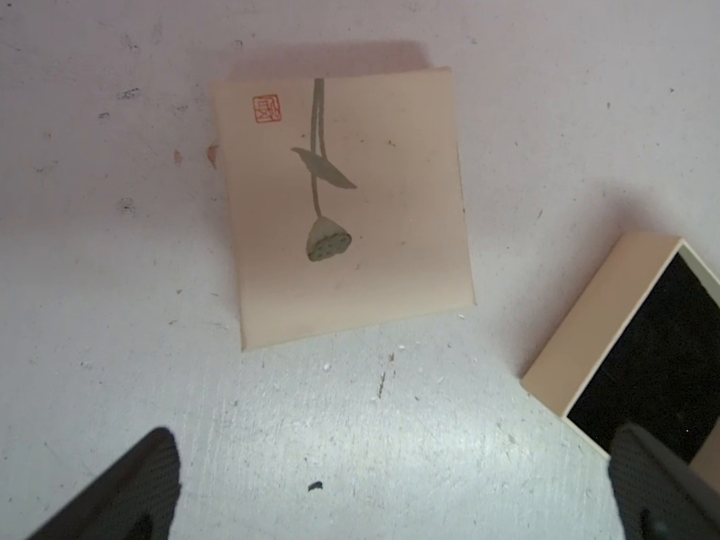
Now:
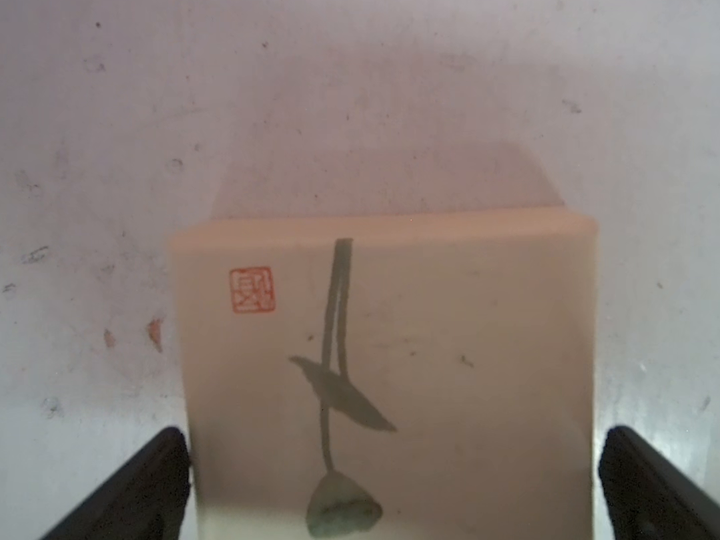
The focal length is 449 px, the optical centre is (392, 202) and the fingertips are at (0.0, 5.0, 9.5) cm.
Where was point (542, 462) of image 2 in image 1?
[439, 202]
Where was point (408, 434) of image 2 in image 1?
[363, 189]
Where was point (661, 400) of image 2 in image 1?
[518, 210]
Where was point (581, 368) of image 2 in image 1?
[452, 145]
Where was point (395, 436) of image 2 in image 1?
[356, 191]
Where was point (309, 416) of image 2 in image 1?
[304, 183]
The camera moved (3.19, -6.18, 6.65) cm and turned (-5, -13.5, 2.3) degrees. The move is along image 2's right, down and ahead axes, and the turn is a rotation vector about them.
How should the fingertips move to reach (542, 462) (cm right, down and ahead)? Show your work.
In image 1: (439, 202)
Lens distortion: small
With the camera's turn undone = (439, 202) rotated by (5, 13.5, -2.3) degrees = (550, 157)
Shift in y = 157 − 462 = -305 px
Pixels from centre = 157 − 202 = -45 px
Depth = (focal length × move down − pixels from centre × move ahead) / shift = (449 × (-6.18) − (-45) × 6.65) / (-305) = (-2774.82 − (-299.25)) / (-305) = -2475.57 / (-305) = 8.1 cm
Right of the camera ≈ 2.7 cm
Down from the camera ≈ 4.4 cm
Offset = (right, down, depth) − fingertips = (2.7, 4.4, 8.1) − (0.0, 5.0, 9.5) = (2.7, -0.6, -1.4) cm
Between the fingers? maybe
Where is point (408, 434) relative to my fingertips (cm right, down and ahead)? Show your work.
In image 1: (363, 189)
Lens distortion: small
With the camera's turn undone = (363, 189) rotated by (5, 13.5, -2.3) degrees = (468, 148)
Shift in y = 148 − 434 = -286 px
Pixels from centre = 148 − 202 = -54 px
Depth = (focal length × move down − pixels from centre × move ahead) / shift = (449 × (-6.18) − (-54) × 6.65) / (-286) = (-2774.82 − (-359.1)) / (-286) = -2415.72 / (-286) = 8.4 cm
Right of the camera ≈ 0.3 cm
Down from the camera ≈ 4.1 cm
Offset = (right, down, depth) − fingertips = (0.3, 4.1, 8.4) − (0.0, 5.0, 9.5) = (0.3, -0.9, -1.1) cm
Between the fingers? maybe
